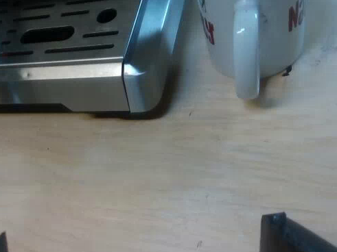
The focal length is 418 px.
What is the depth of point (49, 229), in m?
0.34
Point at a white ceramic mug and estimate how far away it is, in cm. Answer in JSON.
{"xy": [248, 29], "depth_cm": 28.6}
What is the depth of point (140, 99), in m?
0.35
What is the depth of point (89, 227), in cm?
32.8
